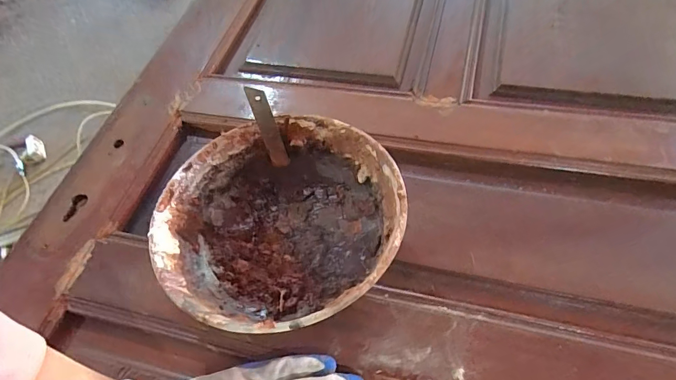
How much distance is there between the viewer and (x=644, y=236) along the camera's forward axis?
0.37 m

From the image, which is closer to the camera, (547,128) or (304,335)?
(304,335)

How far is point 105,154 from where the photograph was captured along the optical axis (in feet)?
1.65

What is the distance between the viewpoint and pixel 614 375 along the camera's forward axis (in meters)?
0.31

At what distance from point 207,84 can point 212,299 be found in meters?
0.31

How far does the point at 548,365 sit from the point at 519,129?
0.788 feet

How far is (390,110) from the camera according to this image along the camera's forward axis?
47.9 cm

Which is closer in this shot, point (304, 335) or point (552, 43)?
point (304, 335)

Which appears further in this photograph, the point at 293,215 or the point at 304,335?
the point at 293,215

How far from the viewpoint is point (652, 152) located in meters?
0.41

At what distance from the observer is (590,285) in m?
0.35

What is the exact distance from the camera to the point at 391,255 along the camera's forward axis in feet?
0.99

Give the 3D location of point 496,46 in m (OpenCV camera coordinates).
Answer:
(0.208, -0.188, 0.535)

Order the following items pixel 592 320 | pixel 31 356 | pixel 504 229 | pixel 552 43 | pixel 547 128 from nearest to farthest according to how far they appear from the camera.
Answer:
pixel 31 356 → pixel 592 320 → pixel 504 229 → pixel 547 128 → pixel 552 43

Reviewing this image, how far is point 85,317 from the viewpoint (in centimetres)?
39.7

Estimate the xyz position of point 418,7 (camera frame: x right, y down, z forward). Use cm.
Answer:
(11.9, -26.9, 60.1)

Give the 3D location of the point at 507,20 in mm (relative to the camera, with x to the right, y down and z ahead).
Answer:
(233, -233, 561)

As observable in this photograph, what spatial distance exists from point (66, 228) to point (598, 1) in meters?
0.73

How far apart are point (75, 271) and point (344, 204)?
0.28 m

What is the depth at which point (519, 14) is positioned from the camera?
0.56m

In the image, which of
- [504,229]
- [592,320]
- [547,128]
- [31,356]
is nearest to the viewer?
[31,356]

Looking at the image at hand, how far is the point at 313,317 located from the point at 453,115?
0.30m

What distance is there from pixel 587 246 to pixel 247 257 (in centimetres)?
31.5
